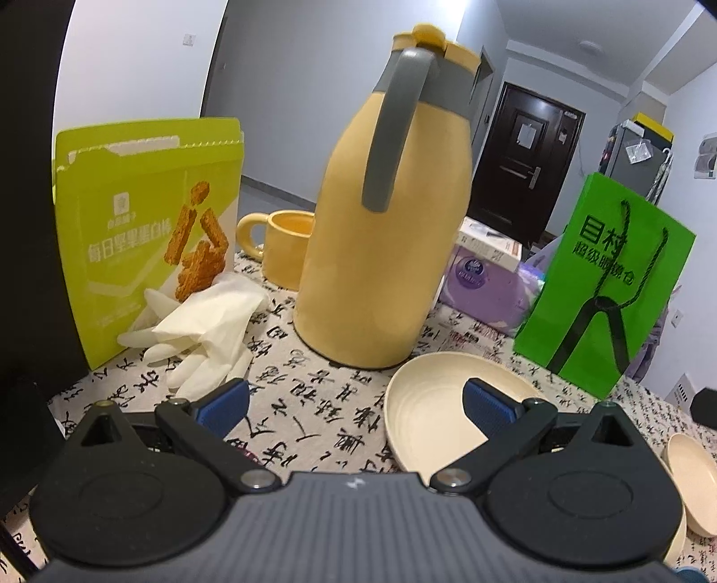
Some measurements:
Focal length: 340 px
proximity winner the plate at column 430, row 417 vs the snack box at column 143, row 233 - the snack box
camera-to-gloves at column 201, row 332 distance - 0.270 metres
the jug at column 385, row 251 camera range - 0.274 metres
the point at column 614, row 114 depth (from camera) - 2.969 metres
